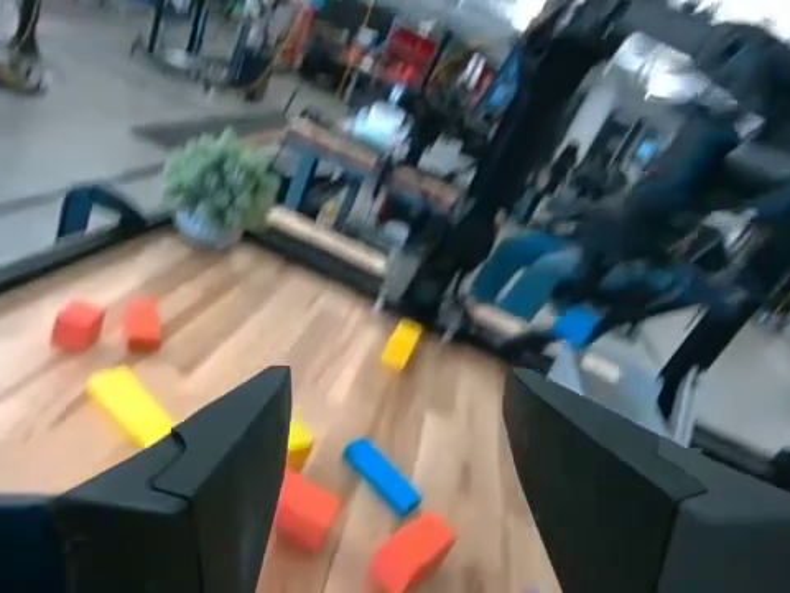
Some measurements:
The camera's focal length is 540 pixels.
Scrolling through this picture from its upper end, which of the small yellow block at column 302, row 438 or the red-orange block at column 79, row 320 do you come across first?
the red-orange block
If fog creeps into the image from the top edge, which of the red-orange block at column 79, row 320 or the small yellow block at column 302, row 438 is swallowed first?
the red-orange block
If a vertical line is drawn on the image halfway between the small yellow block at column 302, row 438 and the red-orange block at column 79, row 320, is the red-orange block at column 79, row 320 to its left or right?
left
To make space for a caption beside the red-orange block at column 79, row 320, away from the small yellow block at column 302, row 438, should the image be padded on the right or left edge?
left
